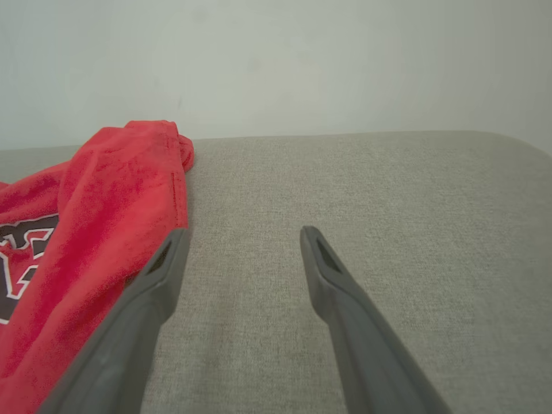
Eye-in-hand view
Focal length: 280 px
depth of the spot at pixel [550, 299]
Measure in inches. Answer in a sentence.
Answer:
The spot at pixel [550, 299] lies at roughly 6.5in from the camera.
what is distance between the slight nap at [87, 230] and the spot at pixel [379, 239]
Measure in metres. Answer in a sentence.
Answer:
The distance separating the slight nap at [87, 230] and the spot at pixel [379, 239] is roughly 0.198m.
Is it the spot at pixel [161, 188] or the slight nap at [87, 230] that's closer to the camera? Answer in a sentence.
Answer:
Between the spot at pixel [161, 188] and the slight nap at [87, 230], the lens is nearest to the slight nap at [87, 230].
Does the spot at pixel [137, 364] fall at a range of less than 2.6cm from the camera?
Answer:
no
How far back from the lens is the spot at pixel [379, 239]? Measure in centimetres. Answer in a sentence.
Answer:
The spot at pixel [379, 239] sits 20.3cm from the camera.
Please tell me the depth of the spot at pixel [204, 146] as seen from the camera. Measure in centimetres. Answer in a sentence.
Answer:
Seen from the camera, the spot at pixel [204, 146] lies at a depth of 34.2cm.
